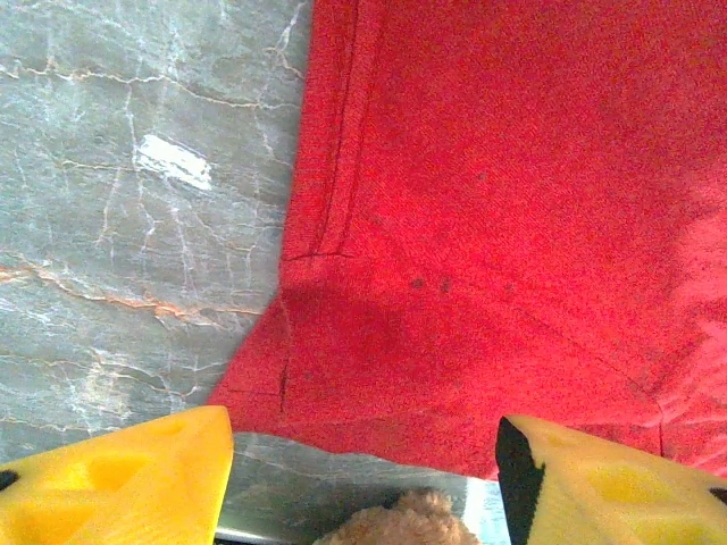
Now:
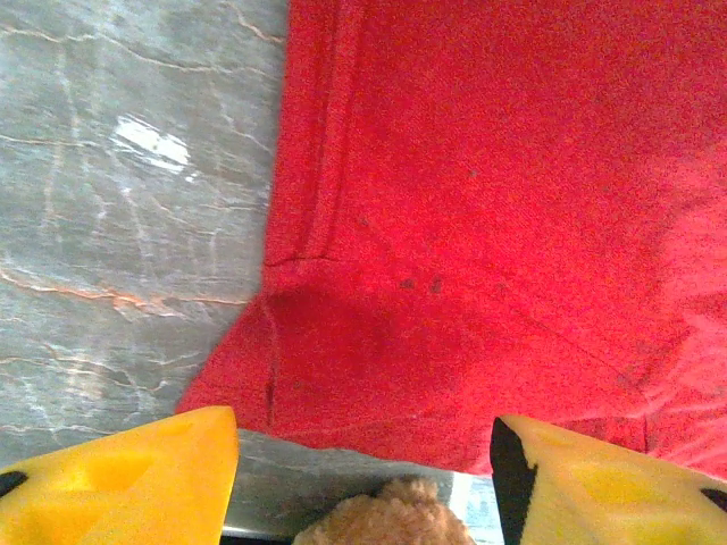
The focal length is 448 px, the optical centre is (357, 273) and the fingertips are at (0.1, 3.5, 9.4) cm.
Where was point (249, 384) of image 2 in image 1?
[264, 384]
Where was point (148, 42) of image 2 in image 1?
[203, 82]
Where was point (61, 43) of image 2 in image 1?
[130, 84]
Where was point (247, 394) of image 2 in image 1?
[262, 395]
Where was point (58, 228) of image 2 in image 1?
[112, 243]
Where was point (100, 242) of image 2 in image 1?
[148, 256]
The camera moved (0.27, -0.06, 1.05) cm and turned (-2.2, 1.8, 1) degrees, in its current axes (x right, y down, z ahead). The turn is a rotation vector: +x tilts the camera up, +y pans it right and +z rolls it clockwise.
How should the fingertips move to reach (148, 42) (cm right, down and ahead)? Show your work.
Same point in image 1: (203, 82)
Lens distortion: small
Without the rotation = (203, 82) rotated by (2.2, -1.8, -1) degrees = (181, 62)
Parallax in x = 181 − 148 = 33 px
Pixels from centre = 181 − 357 = -176 px
Depth = (focal length × move right − pixels from centre × move ahead) / parallax = (448 × 0.27 − (-176) × 1.05) / 33 = (120.96 − (-184.8)) / 33 = 305.76 / 33 = 9.3 cm
Right of the camera = (x − centre x) × depth / focal length = (148 − 357) × 9.3 / 448 = -4.3 cm
Down from the camera = (y − centre y) × depth / focal length = (42 − 273) × 9.3 / 448 = -4.8 cm
From the fingertips = (right, down, depth) − fingertips = (-4.3, -4.8, 9.3) − (0.1, 3.5, 9.4) = (-4.4, -8.3, -0.1) cm
Between the fingers? no
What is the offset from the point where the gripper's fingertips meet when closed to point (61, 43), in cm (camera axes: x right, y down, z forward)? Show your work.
Same point in image 1: (130, 84)
Lens distortion: small
Without the rotation = (130, 84) rotated by (2.2, -1.8, -1) degrees = (104, 64)
Parallax in x = 104 − 61 = 43 px
Pixels from centre = 104 − 357 = -253 px
Depth = (focal length × move right − pixels from centre × move ahead) / parallax = (448 × 0.27 − (-253) × 1.05) / 43 = (120.96 − (-265.65)) / 43 = 386.61 / 43 = 9.0 cm
Right of the camera = (x − centre x) × depth / focal length = (61 − 357) × 9.0 / 448 = -5.9 cm
Down from the camera = (y − centre y) × depth / focal length = (43 − 273) × 9.0 / 448 = -4.6 cm
From the fingertips = (right, down, depth) − fingertips = (-5.9, -4.6, 9.0) − (0.1, 3.5, 9.4) = (-6.0, -8.1, -0.4) cm
Between the fingers? no
